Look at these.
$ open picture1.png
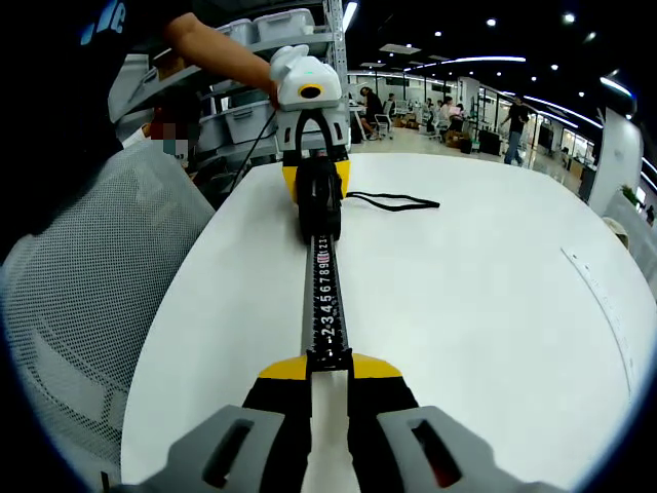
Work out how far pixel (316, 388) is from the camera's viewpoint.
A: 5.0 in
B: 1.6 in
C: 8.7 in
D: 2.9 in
A: 5.0 in
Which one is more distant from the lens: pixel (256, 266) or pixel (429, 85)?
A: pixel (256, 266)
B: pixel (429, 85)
B: pixel (429, 85)
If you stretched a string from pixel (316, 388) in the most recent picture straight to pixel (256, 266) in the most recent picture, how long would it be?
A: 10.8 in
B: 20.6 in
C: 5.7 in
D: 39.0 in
C: 5.7 in
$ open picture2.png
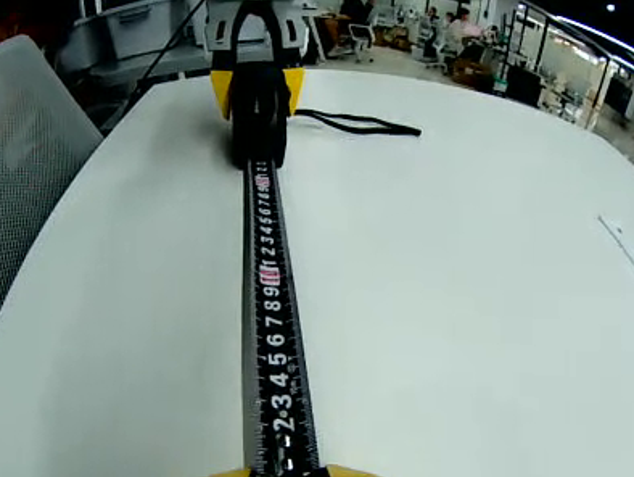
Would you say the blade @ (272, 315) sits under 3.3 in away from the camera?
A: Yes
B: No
B: No
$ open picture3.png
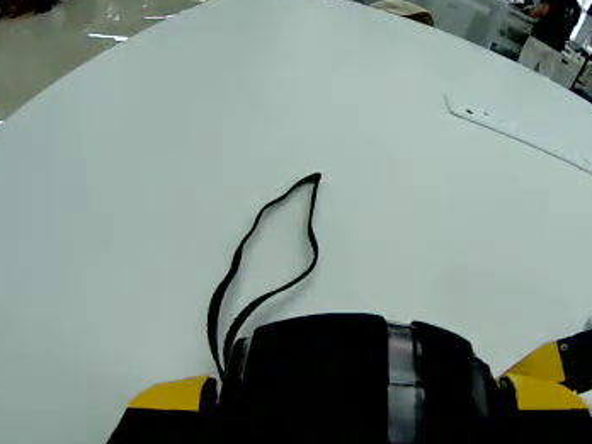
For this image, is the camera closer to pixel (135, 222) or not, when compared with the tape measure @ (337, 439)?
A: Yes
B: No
B: No
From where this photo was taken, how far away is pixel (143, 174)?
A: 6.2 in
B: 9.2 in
B: 9.2 in
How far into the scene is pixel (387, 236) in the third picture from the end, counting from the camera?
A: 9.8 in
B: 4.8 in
A: 9.8 in
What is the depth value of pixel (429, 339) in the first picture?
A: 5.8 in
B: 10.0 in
A: 5.8 in
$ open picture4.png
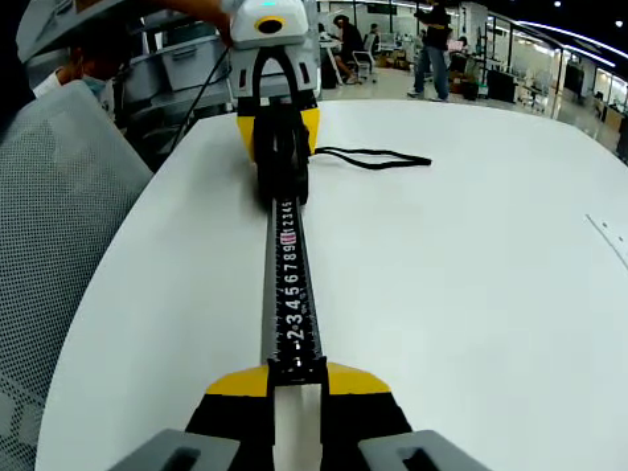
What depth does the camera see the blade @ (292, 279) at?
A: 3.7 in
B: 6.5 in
B: 6.5 in
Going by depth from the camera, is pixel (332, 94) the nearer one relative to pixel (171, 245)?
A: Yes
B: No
B: No
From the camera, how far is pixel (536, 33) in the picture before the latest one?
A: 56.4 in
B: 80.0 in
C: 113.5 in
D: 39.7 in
B: 80.0 in
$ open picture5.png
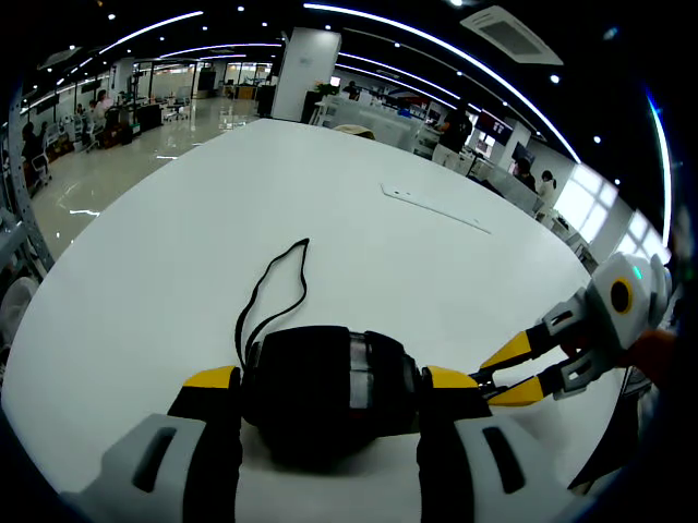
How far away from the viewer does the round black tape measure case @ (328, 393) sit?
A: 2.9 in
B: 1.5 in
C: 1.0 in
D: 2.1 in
A: 2.9 in
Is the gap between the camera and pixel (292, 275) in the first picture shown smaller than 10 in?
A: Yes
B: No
A: Yes
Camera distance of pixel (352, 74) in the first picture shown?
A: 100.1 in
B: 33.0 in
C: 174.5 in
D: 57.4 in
C: 174.5 in
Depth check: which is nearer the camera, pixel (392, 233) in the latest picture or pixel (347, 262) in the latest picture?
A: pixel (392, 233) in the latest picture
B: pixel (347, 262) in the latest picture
B: pixel (347, 262) in the latest picture
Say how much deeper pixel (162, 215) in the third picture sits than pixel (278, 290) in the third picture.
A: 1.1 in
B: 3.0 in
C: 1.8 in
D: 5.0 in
A: 1.1 in
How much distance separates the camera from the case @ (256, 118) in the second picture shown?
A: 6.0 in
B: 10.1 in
B: 10.1 in
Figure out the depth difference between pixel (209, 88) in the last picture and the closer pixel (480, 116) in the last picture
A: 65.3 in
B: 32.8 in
A: 65.3 in
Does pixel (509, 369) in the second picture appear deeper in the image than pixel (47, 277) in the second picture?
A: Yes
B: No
B: No
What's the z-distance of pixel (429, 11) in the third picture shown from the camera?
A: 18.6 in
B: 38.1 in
B: 38.1 in
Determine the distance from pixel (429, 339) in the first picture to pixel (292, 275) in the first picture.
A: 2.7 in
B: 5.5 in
B: 5.5 in
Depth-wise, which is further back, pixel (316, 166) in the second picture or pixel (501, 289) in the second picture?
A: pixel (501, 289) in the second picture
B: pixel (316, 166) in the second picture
B: pixel (316, 166) in the second picture
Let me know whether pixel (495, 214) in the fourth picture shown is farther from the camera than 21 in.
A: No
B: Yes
A: No
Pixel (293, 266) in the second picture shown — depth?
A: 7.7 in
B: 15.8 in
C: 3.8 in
A: 7.7 in
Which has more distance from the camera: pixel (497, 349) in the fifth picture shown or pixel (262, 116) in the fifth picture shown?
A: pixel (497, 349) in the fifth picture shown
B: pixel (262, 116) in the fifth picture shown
B: pixel (262, 116) in the fifth picture shown
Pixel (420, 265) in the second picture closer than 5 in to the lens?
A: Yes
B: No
B: No
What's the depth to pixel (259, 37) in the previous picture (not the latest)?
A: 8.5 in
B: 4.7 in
A: 8.5 in
